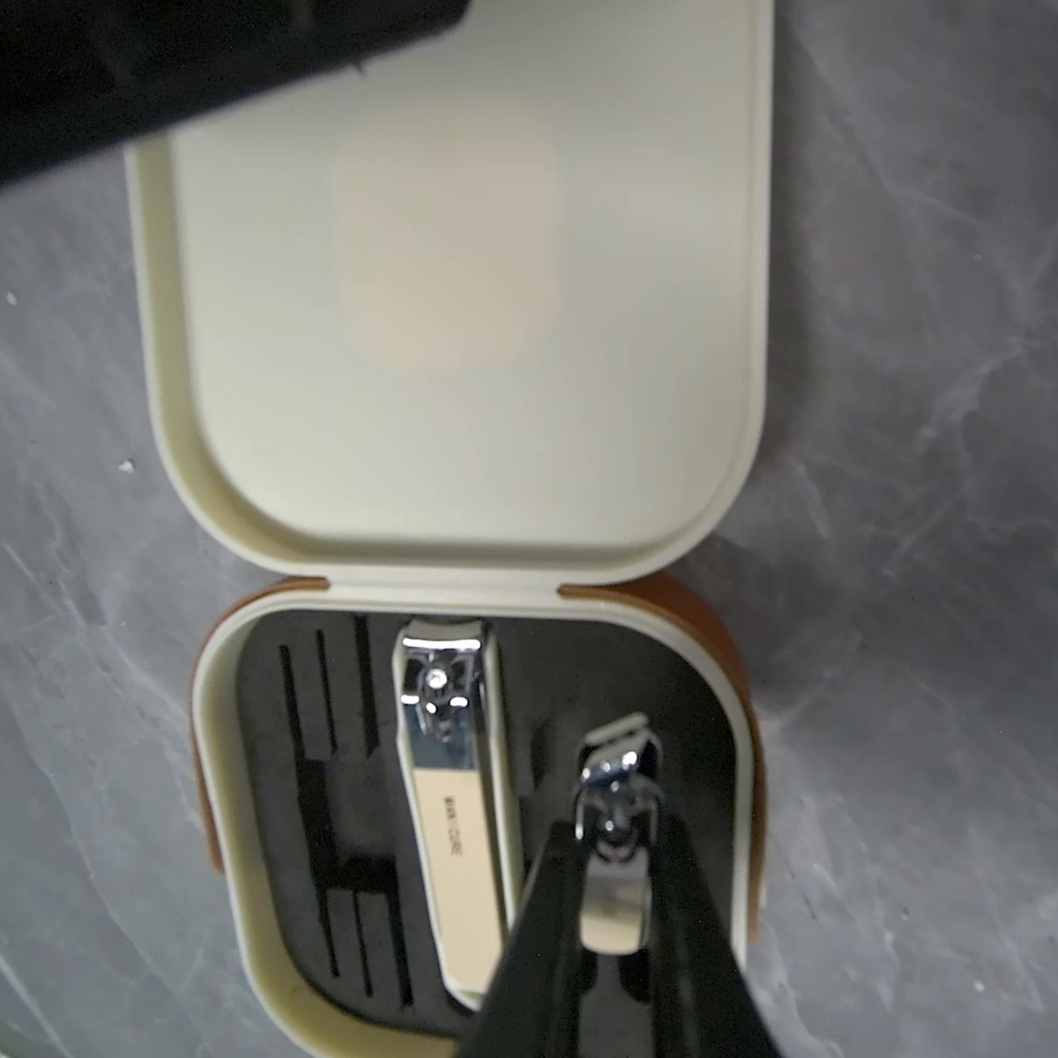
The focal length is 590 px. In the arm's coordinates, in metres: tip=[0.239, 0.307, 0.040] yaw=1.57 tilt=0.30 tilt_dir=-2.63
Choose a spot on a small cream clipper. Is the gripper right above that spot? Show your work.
Small cream clipper: pixel (614, 888)
Where the gripper would land: (588, 859)
Gap right in the image: about 0.005 m
Gap up in the image: about 0.003 m
Image right, in the arm's axes = (cos(yaw), sin(yaw)) = (cos(1.57), sin(1.57)) = (0.001, 1.000)
Image up, in the arm's axes = (-sin(yaw), cos(yaw)) = (-1.000, 0.001)
Move = gap right * image right + gap up * image up = 0.005 * (0.001, 1.000) + 0.003 * (-1.000, 0.001) = (-0.003, 0.005) m
Target = tip + move = (0.239, 0.307) + (-0.003, 0.005) = (0.236, 0.312) m
Distance to move = sqrt((-0.003)^2 + 0.005^2) = 0.006 m
Lined up (within 0.02 m)? 0.006 < 0.02, so yes
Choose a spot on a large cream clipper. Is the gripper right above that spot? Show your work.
Large cream clipper: pixel (459, 826)
Where the gripper would land: (588, 859)
Gap right in the image: about -0.027 m
Gap up in the image: about -0.009 m, after correcting for the viewing angle (in raw pixels, the point is above the landing spot)
Image right, in the arm's axes = (cos(yaw), sin(yaw)) = (cos(1.57), sin(1.57)) = (0.001, 1.000)
Image up, in the arm's axes = (-sin(yaw), cos(yaw)) = (-1.000, 0.001)
Move = gap right * image right + gap up * image up = -0.027 * (0.001, 1.000) + (-0.009) * (-1.000, 0.001) = (0.009, -0.027) m
Target = tip + move = (0.239, 0.307) + (0.009, -0.027) = (0.248, 0.280) m
Distance to move = sqrt(0.009^2 + (-0.027)^2) = 0.028 m
Lined up (within 0.02 m)? 0.028 >= 0.02, so no
